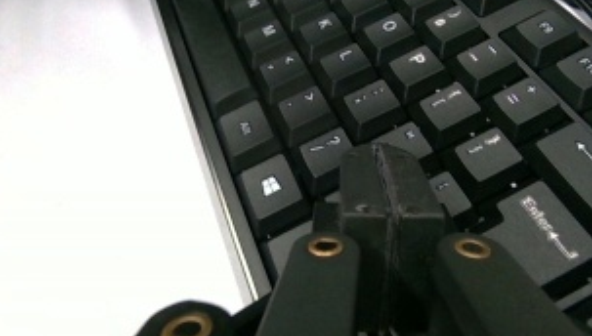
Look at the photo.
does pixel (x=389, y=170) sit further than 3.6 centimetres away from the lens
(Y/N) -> Y
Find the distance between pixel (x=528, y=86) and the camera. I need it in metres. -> ~0.117 metres
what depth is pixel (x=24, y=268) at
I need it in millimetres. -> ~153 millimetres
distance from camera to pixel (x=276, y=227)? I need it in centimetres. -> ~12.1 centimetres
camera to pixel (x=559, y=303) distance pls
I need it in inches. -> ~3.6 inches
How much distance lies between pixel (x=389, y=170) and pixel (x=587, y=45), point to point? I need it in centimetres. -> ~9.0 centimetres
